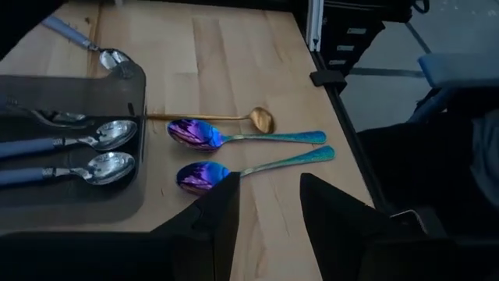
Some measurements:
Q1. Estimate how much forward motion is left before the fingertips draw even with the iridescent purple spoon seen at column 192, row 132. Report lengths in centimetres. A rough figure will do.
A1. 17 centimetres

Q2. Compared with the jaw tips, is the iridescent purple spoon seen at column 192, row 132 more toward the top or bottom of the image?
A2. top

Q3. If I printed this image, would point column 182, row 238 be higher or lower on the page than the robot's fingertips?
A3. lower

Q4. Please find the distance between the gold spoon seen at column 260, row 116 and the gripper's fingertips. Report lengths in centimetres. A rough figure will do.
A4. 22 centimetres

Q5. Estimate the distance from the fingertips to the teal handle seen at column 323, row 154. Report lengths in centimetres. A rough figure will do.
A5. 23 centimetres

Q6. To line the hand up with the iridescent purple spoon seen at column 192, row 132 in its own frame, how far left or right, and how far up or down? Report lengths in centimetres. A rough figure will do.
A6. left: 7 centimetres, down: 3 centimetres

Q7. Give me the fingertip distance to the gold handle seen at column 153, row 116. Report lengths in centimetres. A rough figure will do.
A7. 24 centimetres

